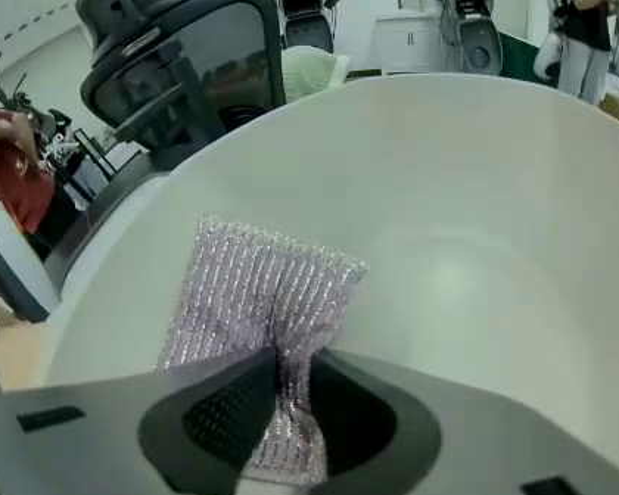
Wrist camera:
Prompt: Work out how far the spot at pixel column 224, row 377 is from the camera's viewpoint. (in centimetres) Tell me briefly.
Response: 7.6 cm from the camera.

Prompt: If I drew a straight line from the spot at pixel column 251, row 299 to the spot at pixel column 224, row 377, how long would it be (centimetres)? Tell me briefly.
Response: Just about 4.2 cm.

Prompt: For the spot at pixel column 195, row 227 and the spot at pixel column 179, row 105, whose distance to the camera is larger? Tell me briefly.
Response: The spot at pixel column 179, row 105, I'd say.

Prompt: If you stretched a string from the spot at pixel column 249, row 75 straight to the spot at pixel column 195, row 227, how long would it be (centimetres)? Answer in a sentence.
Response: It comes to 52.4 cm.

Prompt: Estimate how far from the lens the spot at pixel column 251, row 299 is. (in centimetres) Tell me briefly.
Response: Somewhere near 11.1 cm.

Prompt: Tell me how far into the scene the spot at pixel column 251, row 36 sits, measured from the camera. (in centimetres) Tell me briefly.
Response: Approximately 34.8 cm.

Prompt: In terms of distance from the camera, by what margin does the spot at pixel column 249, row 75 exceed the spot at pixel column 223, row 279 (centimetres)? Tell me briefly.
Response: Just about 32.8 cm.

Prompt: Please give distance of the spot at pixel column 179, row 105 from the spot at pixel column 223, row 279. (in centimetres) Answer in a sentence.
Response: It's about 29.4 cm.

